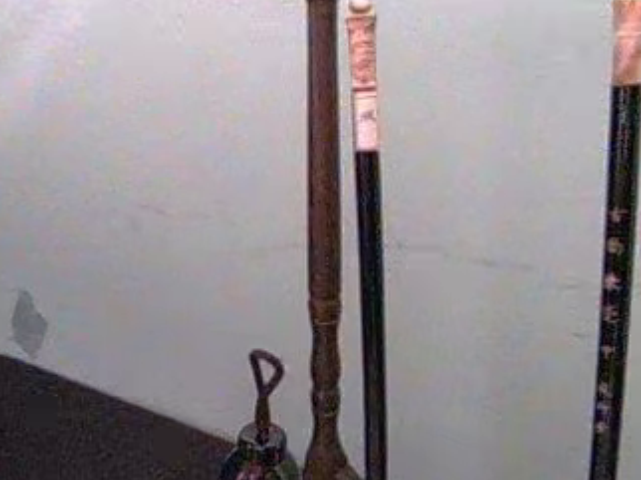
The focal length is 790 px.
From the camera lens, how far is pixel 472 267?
0.46 meters

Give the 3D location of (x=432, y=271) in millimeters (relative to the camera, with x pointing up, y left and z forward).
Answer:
(-19, -64, 471)

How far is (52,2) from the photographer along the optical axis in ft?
1.98

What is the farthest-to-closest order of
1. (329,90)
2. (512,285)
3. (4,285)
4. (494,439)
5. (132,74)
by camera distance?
(4,285), (132,74), (494,439), (512,285), (329,90)

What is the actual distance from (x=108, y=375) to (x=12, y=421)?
0.308 ft

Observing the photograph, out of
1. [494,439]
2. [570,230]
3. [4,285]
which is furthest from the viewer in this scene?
[4,285]

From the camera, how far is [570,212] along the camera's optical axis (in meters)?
0.41

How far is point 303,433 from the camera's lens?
1.862 ft

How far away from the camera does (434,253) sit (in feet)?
1.53

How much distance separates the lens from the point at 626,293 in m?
0.23

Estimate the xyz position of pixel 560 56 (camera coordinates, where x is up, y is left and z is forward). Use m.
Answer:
(0.088, -0.113, 0.398)

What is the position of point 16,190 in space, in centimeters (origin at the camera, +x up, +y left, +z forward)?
(4.7, 28.3, 70.5)

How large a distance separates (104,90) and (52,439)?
289 mm

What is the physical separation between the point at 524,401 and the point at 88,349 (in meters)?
0.41

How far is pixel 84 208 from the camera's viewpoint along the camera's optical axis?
65.2 cm

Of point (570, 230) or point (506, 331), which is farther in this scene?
point (506, 331)

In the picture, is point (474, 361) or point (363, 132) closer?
point (363, 132)

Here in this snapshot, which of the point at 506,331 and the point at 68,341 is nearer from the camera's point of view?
the point at 506,331

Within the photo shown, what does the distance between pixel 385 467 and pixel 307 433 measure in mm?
270

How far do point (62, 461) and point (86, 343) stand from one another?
0.458 feet

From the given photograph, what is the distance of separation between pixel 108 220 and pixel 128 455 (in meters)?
0.19

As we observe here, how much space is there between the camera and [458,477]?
500mm

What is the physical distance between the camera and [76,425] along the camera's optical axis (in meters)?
0.64
